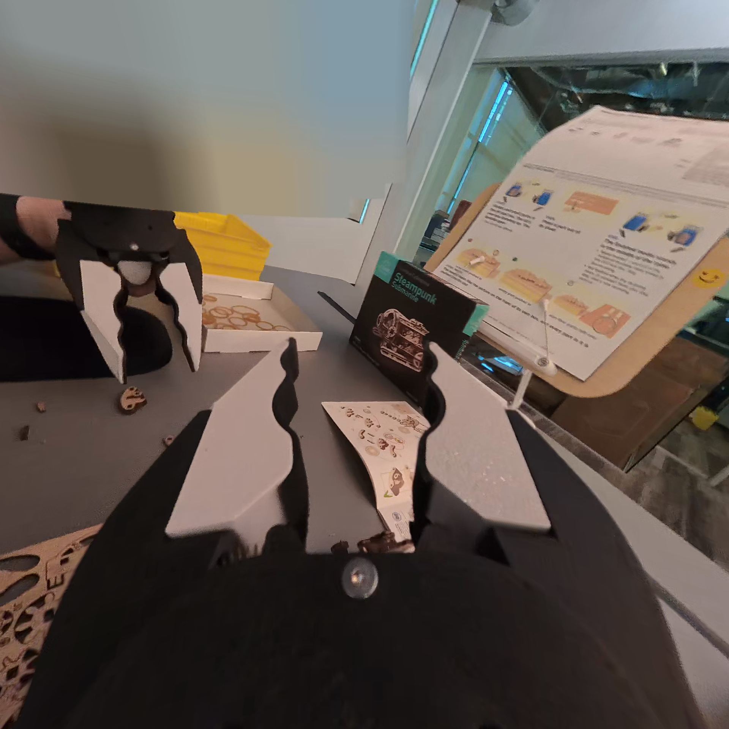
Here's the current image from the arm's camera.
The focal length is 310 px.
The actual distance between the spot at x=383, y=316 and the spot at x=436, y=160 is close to 142.3 inches.
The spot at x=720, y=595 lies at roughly 13.9 inches from the camera.
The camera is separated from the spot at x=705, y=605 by 13.0 inches.
